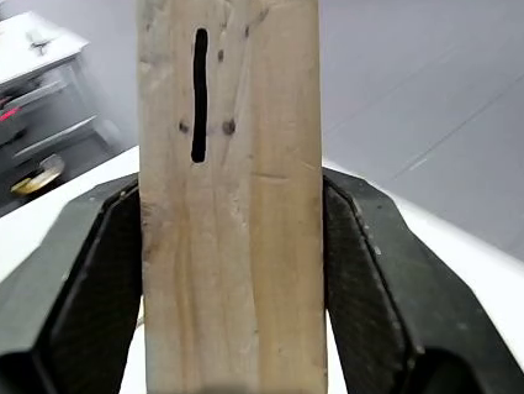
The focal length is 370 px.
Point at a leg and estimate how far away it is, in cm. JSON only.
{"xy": [227, 93], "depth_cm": 7.9}
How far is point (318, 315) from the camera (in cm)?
8.0
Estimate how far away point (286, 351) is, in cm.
8.0
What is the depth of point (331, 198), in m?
0.078
